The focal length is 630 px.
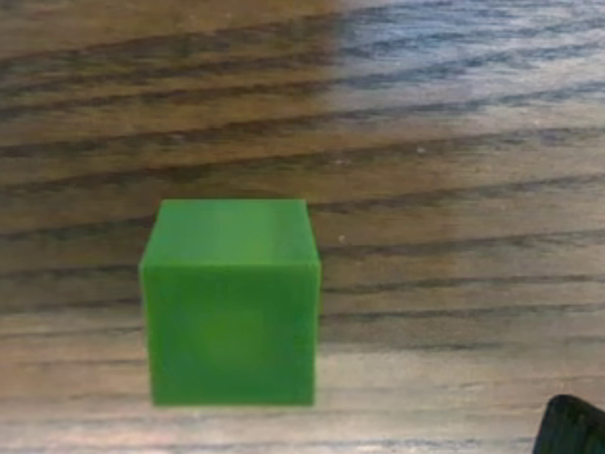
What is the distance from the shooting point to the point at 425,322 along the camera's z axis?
0.126 metres

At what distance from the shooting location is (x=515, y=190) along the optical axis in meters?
0.117

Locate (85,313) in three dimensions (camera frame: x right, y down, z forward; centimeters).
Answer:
(-4.3, 1.7, 11.9)

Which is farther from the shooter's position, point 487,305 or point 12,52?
point 487,305

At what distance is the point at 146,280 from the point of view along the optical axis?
8.7 centimetres

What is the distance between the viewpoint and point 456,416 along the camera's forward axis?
13.5 centimetres

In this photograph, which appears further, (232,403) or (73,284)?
(73,284)

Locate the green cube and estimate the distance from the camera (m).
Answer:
(230, 328), 0.090 m

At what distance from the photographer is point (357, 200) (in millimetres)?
115

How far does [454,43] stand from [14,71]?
0.073 metres

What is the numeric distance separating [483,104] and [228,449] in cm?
8.6

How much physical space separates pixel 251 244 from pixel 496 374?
66 mm

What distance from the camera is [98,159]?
10.8cm

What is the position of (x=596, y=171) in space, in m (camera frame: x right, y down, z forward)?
(0.051, -0.010, 0.117)

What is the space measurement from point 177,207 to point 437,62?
0.165 ft

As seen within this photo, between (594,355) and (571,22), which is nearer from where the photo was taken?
(571,22)

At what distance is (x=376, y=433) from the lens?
135 millimetres

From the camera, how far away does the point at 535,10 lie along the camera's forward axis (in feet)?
0.346
